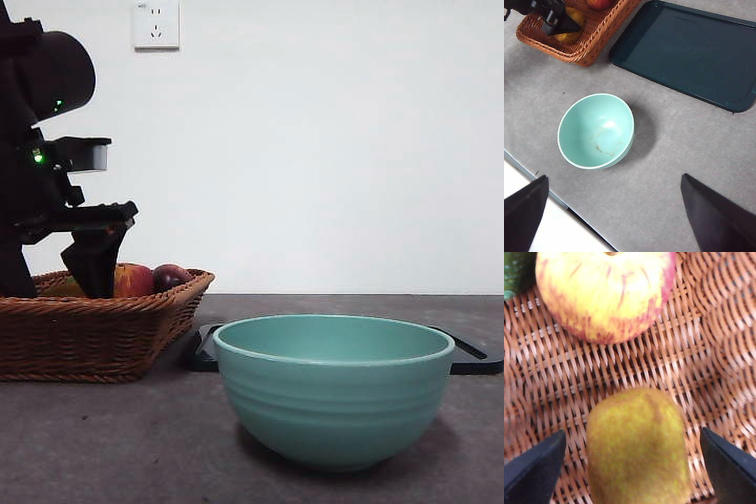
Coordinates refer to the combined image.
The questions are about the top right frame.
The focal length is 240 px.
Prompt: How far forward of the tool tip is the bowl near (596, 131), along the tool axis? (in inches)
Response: 10.7

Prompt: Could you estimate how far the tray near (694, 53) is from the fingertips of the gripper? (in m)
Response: 0.349

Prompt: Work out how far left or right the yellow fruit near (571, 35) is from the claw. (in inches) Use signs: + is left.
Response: +3.4

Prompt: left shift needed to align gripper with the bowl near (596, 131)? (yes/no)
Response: yes

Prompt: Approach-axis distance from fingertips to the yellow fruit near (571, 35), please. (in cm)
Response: 40.5

